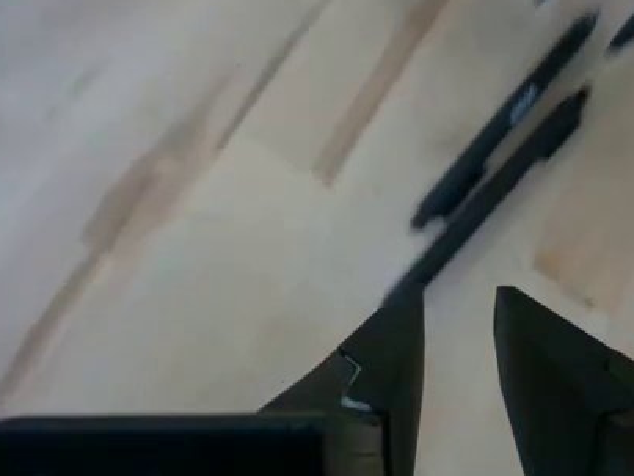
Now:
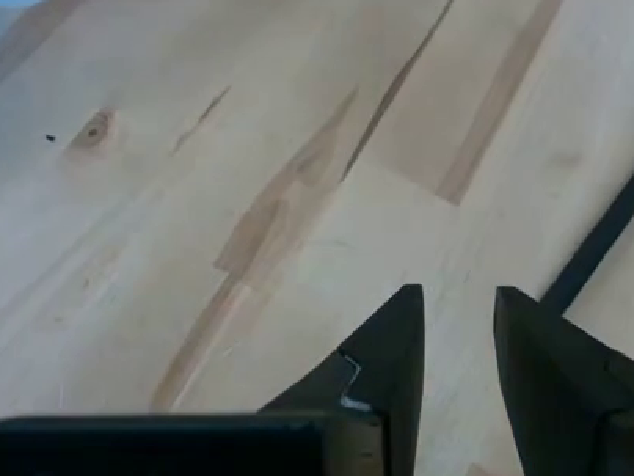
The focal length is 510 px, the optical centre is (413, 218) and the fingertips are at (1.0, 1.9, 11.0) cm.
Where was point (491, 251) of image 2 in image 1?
[360, 228]
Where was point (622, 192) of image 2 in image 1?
[495, 175]
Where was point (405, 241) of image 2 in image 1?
[275, 217]
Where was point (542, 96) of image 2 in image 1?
[425, 78]
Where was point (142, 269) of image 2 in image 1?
[1, 241]
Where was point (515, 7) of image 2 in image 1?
out of view
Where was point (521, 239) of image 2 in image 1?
[392, 217]
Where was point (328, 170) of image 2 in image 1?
[201, 147]
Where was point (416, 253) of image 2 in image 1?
[286, 229]
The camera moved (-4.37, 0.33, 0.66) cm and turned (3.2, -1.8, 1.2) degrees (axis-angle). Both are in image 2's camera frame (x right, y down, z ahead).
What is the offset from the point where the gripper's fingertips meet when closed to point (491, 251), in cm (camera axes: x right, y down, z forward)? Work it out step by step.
Match in image 1: (360, 228)
Lens distortion: small
Without the rotation = (360, 228) rotated by (-3.2, 1.8, -1.2) degrees = (377, 257)
Shift in x = 377 - 491 = -114 px
Pixels from centre = 377 - 413 = -36 px
Depth = (focal length * move right - pixels from centre * move ahead) / shift = (510 * (-4.37) - (-36) * 0.66) / (-114) = (-2228.7 - (-23.76)) / (-114) = -2204.94 / (-114) = 19.3 cm
Right of the camera = (x - centre x) * depth / focal length = (491 - 413) * 19.3 / 510 = 3.0 cm
Down from the camera = (y - centre y) * depth / focal length = (251 - 218) * 19.3 / 510 = 1.2 cm
From the fingertips = (right, down, depth) - fingertips = (3.0, 1.2, 19.3) - (1.0, 1.9, 11.0) = (2.0, -0.7, 8.3) cm
Is that point where the fingertips would close? no
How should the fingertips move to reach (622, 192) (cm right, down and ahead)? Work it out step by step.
Match in image 1: (495, 175)
Lens distortion: small
Without the rotation = (495, 175) rotated by (-3.2, 1.8, -1.2) degrees = (511, 202)
Shift in x = 511 - 622 = -111 px
Pixels from centre = 511 - 413 = 98 px
Depth = (focal length * move right - pixels from centre * move ahead) / shift = (510 * (-4.37) - 98 * 0.66) / (-111) = (-2228.7 - 64.68) / (-111) = -2293.38 / (-111) = 20.7 cm
Right of the camera = (x - centre x) * depth / focal length = (622 - 413) * 20.7 / 510 = 8.5 cm
Down from the camera = (y - centre y) * depth / focal length = (192 - 218) * 20.7 / 510 = -1.1 cm
From the fingertips = (right, down, depth) - fingertips = (8.5, -1.1, 20.7) - (1.0, 1.9, 11.0) = (7.5, -3.0, 9.7) cm
Is that point where the fingertips would close? no
